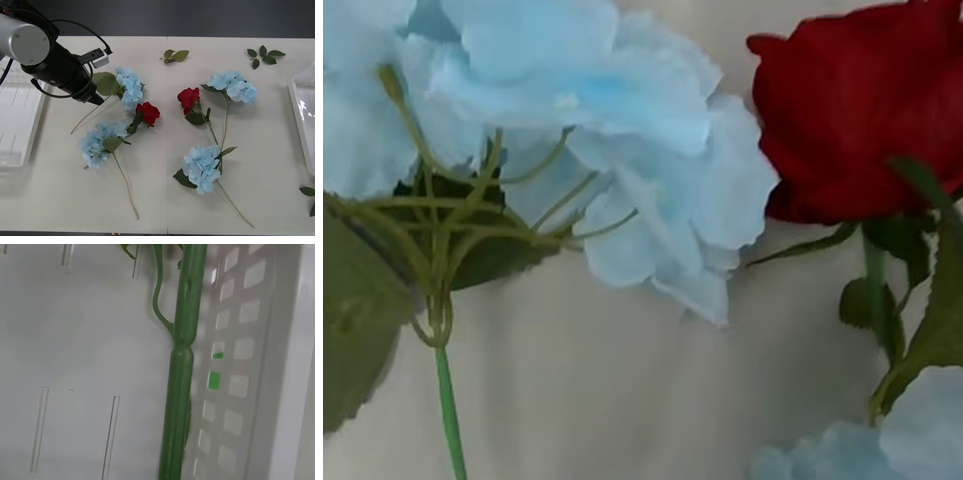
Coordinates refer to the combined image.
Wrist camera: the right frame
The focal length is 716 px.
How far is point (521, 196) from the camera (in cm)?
20.0
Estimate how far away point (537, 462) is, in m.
0.249
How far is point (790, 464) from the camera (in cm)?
23.1
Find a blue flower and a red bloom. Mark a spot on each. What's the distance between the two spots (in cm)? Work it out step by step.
Blue flower: at (464, 88), depth ≈ 15.3 cm
Red bloom: at (872, 126), depth ≈ 19.3 cm
Difference in the image plane ≈ 10.6 cm
Depth difference = 19.3 − 15.3 = 4.0 cm
Straight-line distance = √(difference in the image plane² + depth difference²) = √(10.6² + 4.0²) = 11.3 cm
